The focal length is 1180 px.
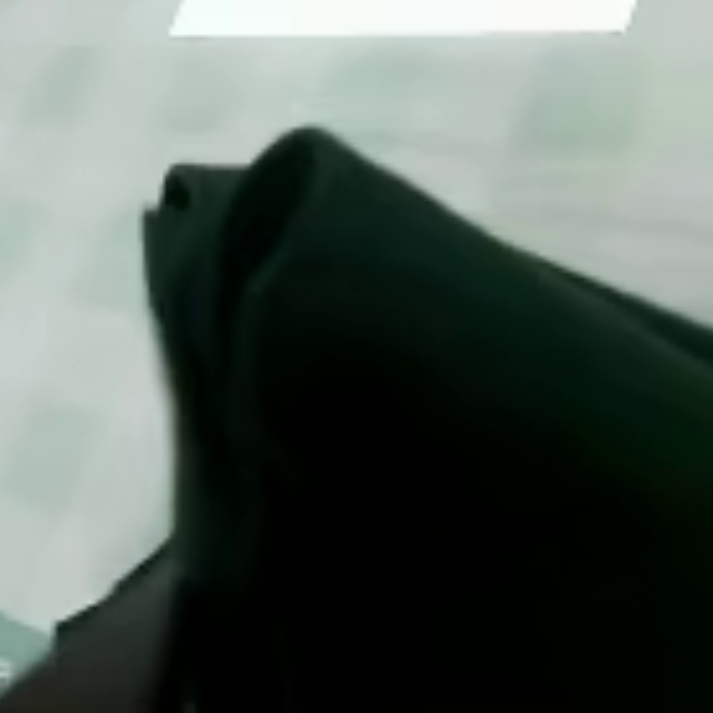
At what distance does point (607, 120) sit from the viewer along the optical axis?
1.162 ft

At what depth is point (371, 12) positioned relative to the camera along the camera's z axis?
0.42 meters

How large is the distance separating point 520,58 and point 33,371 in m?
0.20

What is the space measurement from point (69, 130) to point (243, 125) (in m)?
0.09

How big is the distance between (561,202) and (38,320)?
0.670 feet

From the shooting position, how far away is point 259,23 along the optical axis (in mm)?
446

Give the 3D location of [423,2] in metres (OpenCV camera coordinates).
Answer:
(0.023, -0.122, 0.410)

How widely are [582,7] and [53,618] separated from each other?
10.22 inches

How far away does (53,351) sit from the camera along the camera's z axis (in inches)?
16.92

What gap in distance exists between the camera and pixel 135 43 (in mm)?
477

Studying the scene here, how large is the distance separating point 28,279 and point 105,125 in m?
0.07

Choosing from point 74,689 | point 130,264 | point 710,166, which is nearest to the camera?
point 74,689

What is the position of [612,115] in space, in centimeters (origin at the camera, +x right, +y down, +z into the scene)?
(7.4, -7.0, 35.5)

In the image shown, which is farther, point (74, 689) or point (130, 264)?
point (130, 264)

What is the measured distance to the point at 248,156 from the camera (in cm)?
41.9

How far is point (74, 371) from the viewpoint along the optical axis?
0.42 m

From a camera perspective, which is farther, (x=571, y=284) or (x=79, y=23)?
(x=79, y=23)

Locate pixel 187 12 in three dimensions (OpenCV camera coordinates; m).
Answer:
(-0.068, -0.138, 0.469)

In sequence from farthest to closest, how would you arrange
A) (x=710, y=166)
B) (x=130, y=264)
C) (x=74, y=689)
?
(x=130, y=264)
(x=710, y=166)
(x=74, y=689)

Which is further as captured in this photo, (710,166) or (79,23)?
(79,23)

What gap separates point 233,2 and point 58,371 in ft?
0.53

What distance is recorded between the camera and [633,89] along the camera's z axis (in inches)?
13.97

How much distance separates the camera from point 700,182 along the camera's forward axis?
0.33 metres
